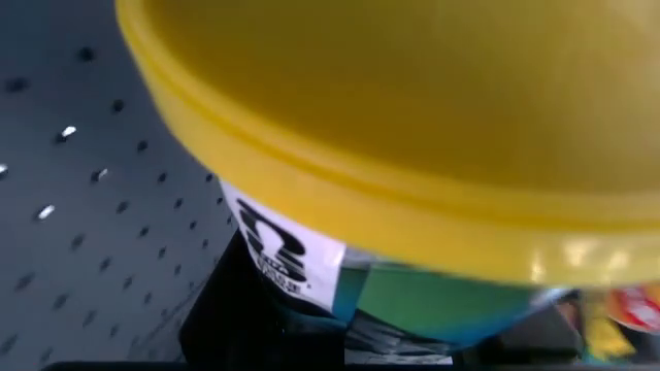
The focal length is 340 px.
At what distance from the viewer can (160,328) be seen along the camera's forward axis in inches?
10.45

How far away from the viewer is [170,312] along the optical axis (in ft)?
0.880
